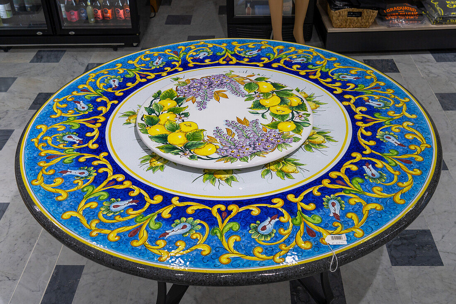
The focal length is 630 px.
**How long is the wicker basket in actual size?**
0.31 m

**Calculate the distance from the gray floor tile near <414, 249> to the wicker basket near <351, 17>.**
1.99 m

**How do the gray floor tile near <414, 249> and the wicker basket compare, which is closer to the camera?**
the gray floor tile

